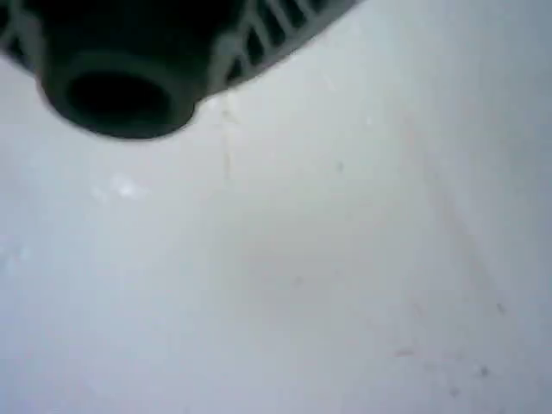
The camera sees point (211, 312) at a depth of 9.0 inches.
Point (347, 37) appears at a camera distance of 7.7 inches.
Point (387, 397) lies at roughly 9.0 inches from the camera.
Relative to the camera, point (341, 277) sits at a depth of 8.6 inches.
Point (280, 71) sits 7.9 inches from the camera.
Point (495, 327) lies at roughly 8.5 inches from the camera.
